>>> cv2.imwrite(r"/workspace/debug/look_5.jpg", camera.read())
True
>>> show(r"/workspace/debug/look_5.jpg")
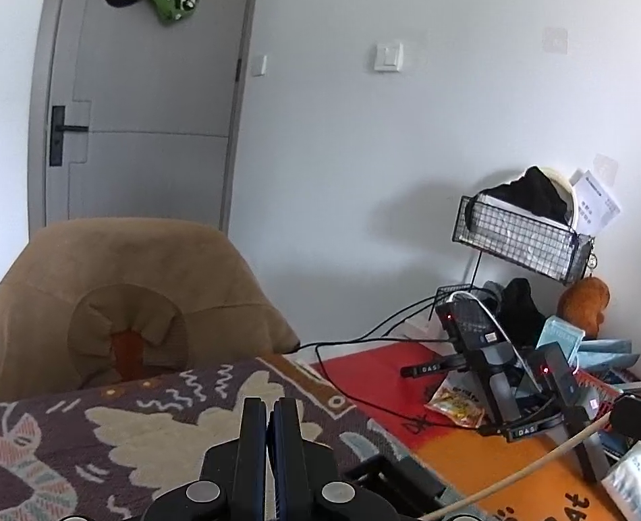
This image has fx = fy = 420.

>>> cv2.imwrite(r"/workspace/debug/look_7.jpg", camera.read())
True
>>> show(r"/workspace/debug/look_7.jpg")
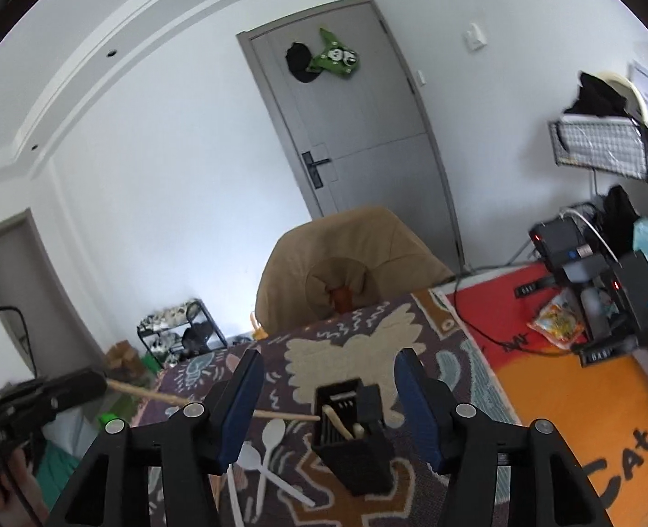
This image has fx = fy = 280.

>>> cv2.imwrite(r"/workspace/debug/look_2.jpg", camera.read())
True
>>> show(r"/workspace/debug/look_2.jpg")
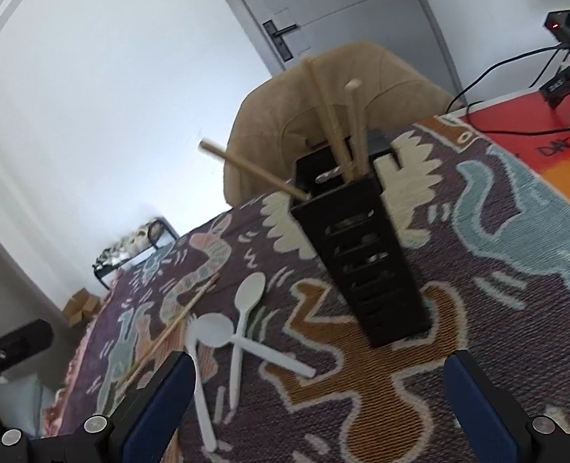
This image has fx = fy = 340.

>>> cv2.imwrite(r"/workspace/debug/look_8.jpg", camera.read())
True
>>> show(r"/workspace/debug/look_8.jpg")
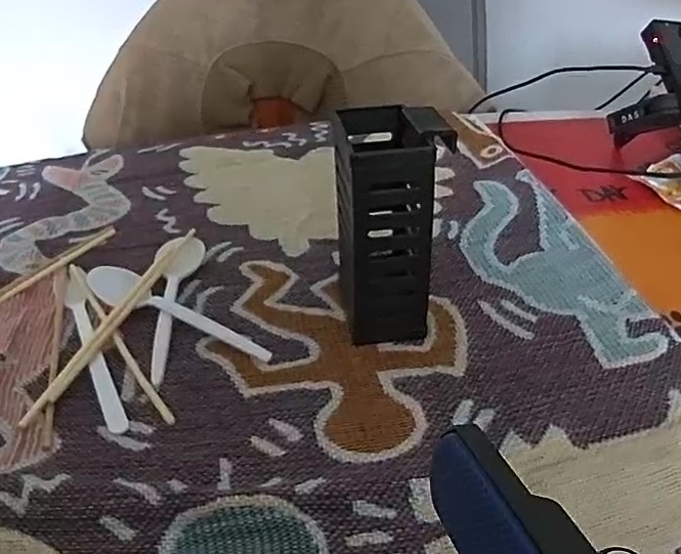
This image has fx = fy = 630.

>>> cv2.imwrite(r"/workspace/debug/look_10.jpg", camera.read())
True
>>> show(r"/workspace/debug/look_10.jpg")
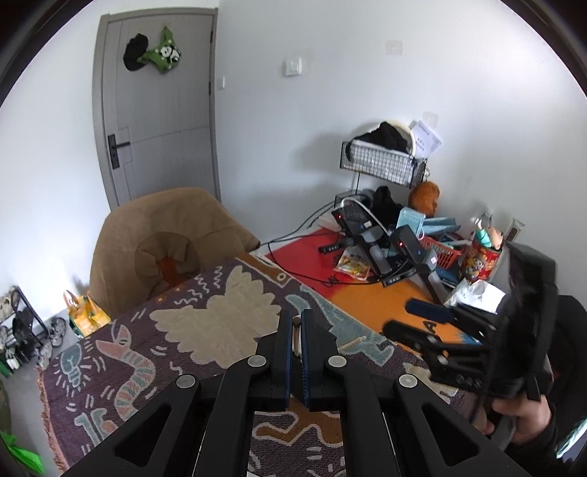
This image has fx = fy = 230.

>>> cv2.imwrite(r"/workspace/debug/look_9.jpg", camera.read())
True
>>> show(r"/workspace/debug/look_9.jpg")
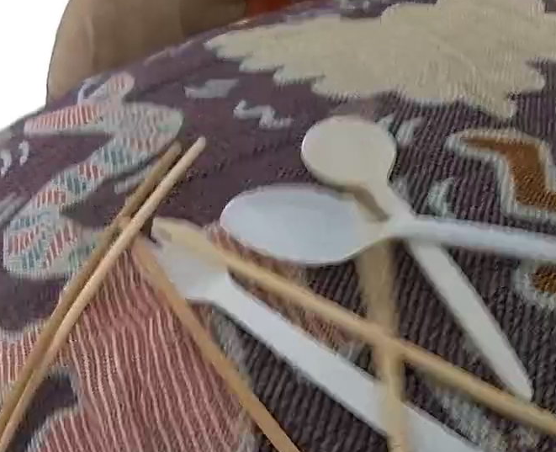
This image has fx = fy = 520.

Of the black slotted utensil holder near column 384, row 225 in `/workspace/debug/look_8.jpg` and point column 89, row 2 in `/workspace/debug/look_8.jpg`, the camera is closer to the black slotted utensil holder near column 384, row 225 in `/workspace/debug/look_8.jpg`.
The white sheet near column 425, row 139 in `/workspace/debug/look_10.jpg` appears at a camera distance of sixty-one centimetres.
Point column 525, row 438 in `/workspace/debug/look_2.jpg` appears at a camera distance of five centimetres.
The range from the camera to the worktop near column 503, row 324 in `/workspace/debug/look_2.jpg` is seventeen centimetres.
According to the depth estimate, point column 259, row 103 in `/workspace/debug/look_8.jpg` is eighty-six centimetres from the camera.
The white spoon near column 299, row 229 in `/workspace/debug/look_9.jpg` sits eighteen centimetres from the camera.
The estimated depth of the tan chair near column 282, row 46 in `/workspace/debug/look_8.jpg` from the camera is eighty-five centimetres.
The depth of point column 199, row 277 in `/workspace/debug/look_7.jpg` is one hundred ninety-four centimetres.
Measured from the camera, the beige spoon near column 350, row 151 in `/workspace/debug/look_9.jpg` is twenty-two centimetres away.
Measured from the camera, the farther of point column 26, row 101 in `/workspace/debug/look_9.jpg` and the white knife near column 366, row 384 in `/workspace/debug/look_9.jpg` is point column 26, row 101 in `/workspace/debug/look_9.jpg`.
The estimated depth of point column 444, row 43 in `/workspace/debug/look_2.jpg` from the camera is one hundred thirty-nine centimetres.
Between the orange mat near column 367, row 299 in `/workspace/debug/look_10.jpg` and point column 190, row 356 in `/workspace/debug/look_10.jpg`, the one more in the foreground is point column 190, row 356 in `/workspace/debug/look_10.jpg`.
